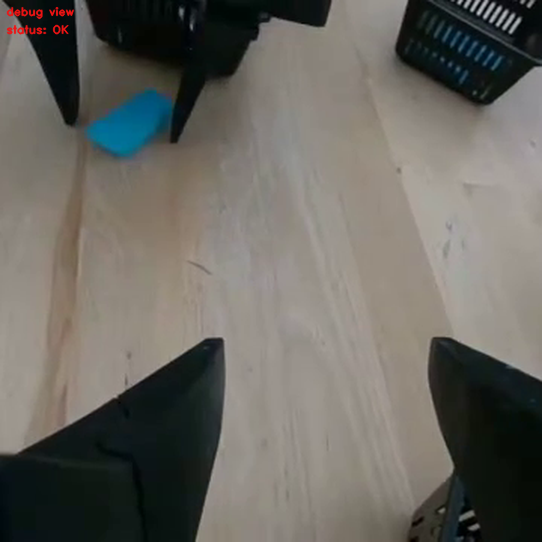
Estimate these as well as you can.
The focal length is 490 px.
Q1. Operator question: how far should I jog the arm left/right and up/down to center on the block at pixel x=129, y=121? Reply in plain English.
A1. Roughly 0.095 metres left and 0.039 metres up.

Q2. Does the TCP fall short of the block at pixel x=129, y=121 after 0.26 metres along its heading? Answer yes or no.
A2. no

